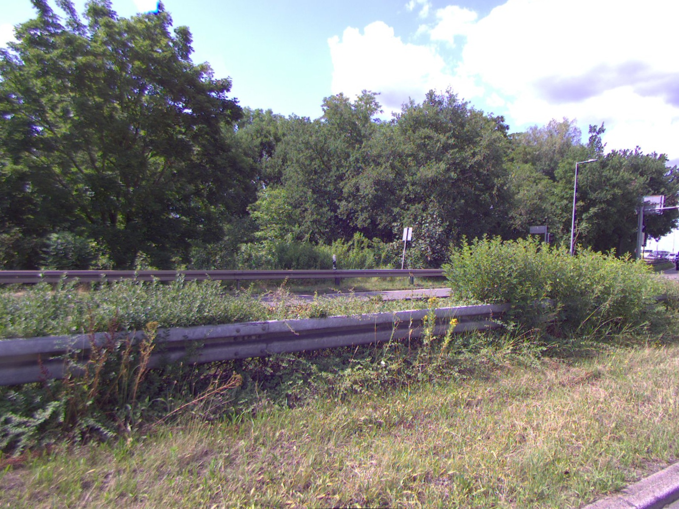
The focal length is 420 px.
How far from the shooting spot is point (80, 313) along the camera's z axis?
9.18 feet

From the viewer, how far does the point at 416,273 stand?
20349mm

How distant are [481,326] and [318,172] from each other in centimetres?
3004

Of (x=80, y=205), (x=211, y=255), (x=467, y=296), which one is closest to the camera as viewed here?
(x=467, y=296)

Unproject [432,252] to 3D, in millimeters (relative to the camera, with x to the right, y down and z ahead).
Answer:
(4708, -93, 20823)

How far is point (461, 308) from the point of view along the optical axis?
4802mm

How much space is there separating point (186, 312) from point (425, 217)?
60.8 feet

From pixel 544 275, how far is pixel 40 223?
49.3 ft

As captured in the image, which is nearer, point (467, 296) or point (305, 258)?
point (467, 296)

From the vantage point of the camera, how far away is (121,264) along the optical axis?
15151 millimetres

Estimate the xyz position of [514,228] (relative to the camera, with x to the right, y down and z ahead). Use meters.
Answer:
(13.45, -1.89, 31.50)

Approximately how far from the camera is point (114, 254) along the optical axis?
1516cm

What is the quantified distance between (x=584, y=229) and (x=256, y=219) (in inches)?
1106

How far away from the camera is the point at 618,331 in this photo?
5.68 metres

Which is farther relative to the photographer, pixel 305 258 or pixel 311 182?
pixel 311 182

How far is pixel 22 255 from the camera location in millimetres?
13384

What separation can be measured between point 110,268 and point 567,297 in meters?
14.7

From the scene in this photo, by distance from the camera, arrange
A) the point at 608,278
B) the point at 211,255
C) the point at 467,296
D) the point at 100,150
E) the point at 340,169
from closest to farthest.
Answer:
the point at 467,296
the point at 608,278
the point at 100,150
the point at 340,169
the point at 211,255

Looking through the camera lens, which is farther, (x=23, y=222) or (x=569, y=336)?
(x=23, y=222)

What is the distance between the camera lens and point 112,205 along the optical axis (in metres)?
16.0

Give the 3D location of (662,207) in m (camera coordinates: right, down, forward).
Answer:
(34.29, -4.78, 42.77)

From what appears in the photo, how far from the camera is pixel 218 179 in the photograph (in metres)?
15.7

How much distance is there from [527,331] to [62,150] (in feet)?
50.2
